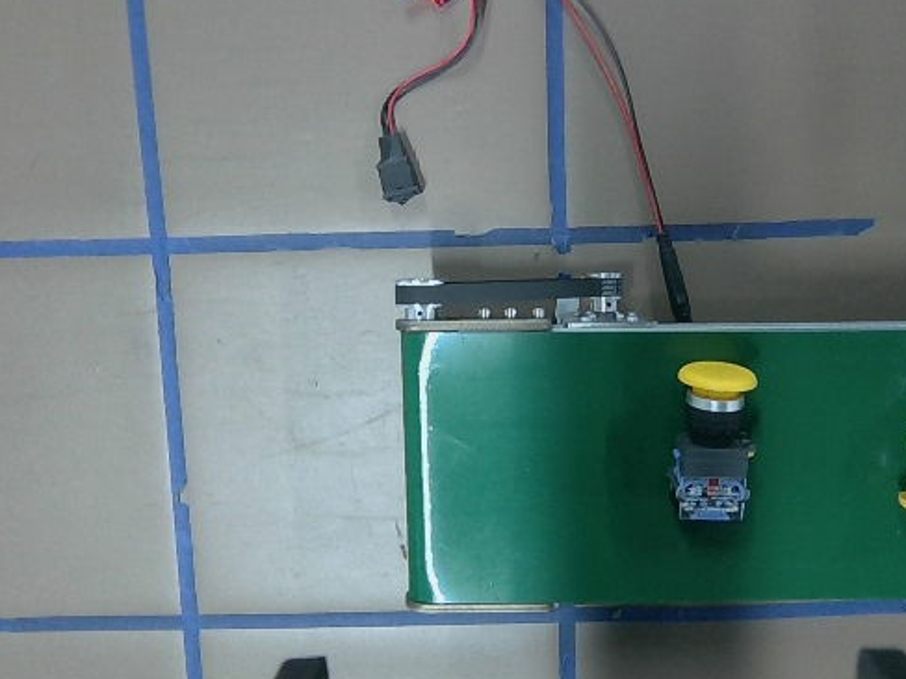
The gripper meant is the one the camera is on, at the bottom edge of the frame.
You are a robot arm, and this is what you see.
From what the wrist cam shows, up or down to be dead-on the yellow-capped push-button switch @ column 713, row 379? up
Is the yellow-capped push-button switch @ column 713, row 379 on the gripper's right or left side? right
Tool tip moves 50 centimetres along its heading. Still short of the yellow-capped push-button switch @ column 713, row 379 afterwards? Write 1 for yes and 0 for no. 0
